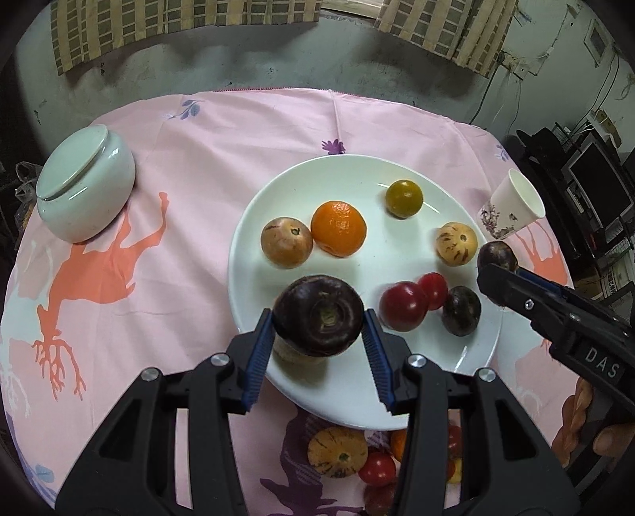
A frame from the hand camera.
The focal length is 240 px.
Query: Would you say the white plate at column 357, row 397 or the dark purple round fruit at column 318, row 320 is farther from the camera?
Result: white plate
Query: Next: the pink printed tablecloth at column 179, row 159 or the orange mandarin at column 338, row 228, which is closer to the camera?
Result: orange mandarin
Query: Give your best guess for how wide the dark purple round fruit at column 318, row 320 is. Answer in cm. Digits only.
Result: 4.1
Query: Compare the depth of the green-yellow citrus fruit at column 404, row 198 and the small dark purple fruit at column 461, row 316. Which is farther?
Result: green-yellow citrus fruit
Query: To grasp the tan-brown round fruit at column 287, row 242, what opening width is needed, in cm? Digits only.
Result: 3.9
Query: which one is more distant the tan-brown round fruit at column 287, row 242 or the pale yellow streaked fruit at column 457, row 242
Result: pale yellow streaked fruit
